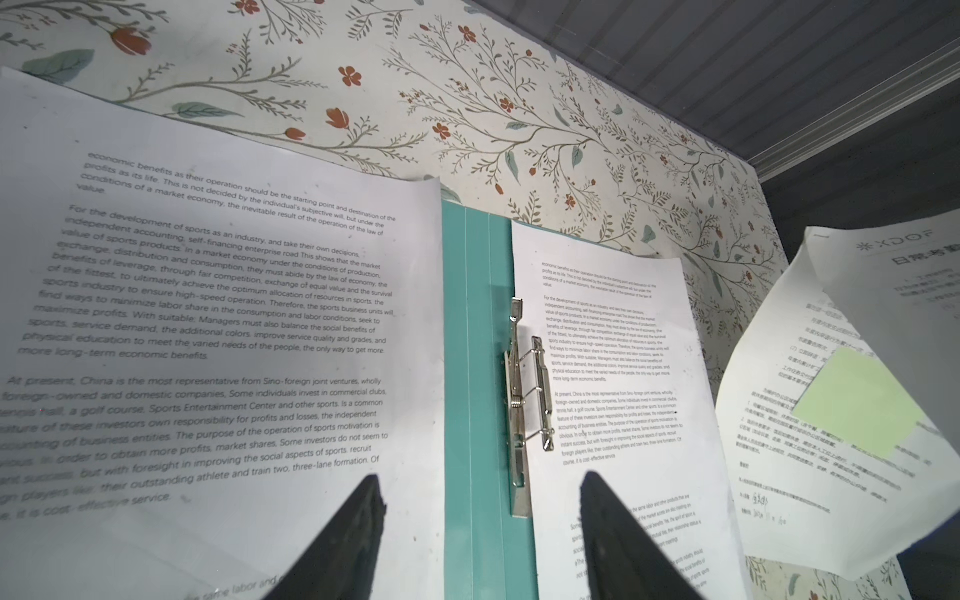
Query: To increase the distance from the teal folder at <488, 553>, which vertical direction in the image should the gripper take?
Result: Up
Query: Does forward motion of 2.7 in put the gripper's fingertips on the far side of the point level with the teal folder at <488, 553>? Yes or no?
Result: Yes
